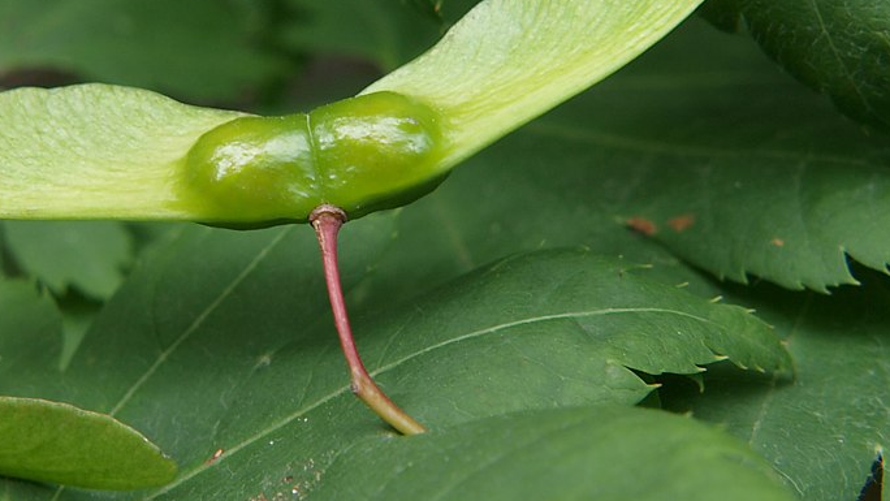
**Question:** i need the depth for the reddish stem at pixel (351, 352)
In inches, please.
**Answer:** 4.0 inches.

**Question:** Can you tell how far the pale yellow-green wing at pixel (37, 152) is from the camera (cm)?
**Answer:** 10.4 centimeters.

